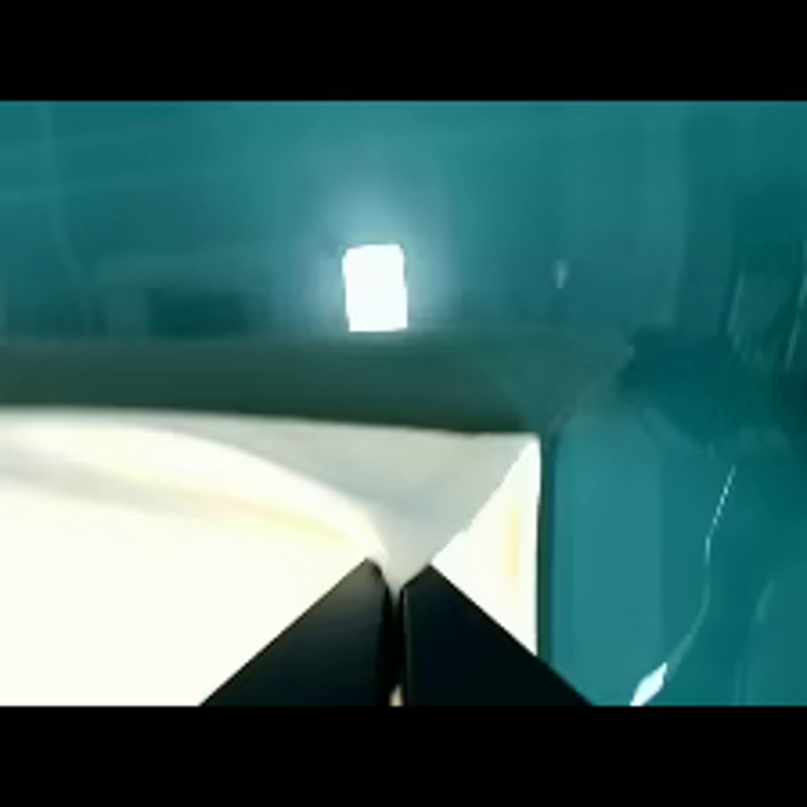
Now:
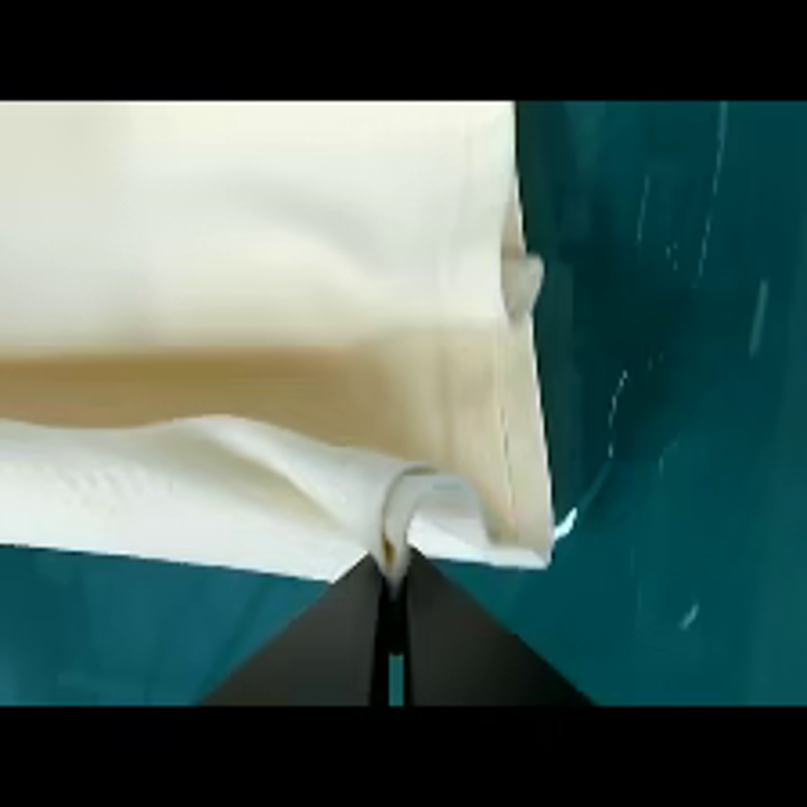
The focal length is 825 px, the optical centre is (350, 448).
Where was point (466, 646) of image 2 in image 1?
on the gripper
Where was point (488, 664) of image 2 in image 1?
on the gripper
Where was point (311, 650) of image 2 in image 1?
on the gripper
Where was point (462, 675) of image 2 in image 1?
on the gripper
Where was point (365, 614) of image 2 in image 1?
on the gripper
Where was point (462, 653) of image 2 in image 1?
on the gripper
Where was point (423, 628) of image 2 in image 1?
on the gripper
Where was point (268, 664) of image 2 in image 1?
on the gripper
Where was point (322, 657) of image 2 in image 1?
on the gripper
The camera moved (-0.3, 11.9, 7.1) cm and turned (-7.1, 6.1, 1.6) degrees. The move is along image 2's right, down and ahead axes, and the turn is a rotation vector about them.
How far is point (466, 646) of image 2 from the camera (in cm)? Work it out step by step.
Match in image 1: it moves with the camera, so can't triangulate
Estimated depth ≈ 12.3 cm
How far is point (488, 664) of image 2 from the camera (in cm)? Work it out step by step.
Match in image 1: it moves with the camera, so can't triangulate
Estimated depth ≈ 11.7 cm
